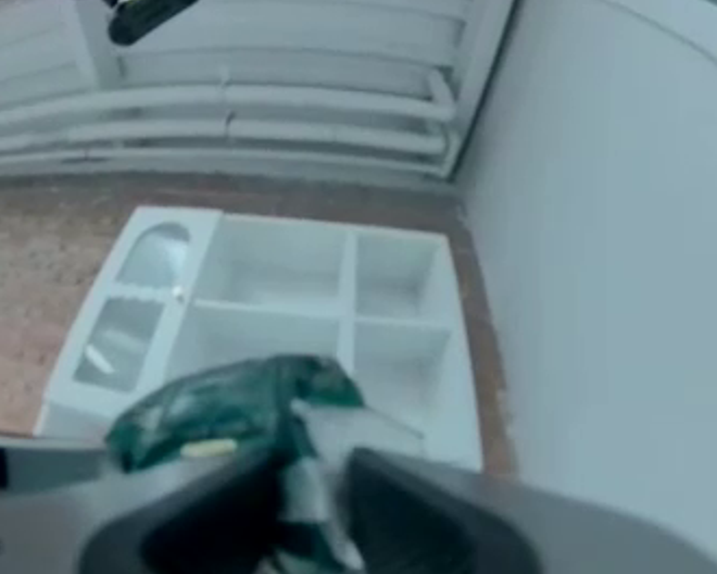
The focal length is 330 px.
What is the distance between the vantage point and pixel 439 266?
0.953 metres

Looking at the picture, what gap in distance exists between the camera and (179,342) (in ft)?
2.231

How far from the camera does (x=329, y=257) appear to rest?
1.049 metres

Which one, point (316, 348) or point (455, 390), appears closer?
point (455, 390)

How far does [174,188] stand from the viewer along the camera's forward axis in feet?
4.610

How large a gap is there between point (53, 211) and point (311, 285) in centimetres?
143.0

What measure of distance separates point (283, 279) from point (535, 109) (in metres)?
1.060

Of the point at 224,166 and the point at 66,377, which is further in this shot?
the point at 224,166

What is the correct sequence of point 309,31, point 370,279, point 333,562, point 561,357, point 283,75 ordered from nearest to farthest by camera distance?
point 333,562 → point 561,357 → point 370,279 → point 309,31 → point 283,75

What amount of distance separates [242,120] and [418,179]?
910 mm

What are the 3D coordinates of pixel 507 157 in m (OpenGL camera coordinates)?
(0.594, 0.504, -1.218)

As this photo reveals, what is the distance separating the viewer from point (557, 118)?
908mm

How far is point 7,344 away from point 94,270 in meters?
0.462

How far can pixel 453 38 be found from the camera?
4.336ft

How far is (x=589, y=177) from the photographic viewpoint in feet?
2.571

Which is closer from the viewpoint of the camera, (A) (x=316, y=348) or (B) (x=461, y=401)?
(B) (x=461, y=401)

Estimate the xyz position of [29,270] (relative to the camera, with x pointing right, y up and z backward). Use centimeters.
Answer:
(-142.2, 8.0, -100.3)

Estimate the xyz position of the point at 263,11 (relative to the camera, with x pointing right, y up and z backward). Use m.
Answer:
(-0.386, 1.258, -1.191)

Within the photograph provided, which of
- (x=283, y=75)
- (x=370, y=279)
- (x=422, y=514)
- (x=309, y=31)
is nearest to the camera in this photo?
(x=422, y=514)

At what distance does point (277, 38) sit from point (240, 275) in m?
1.160

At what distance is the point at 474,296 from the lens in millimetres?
1285

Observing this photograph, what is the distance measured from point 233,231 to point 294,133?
1.995 feet

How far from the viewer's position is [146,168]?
1.456 meters
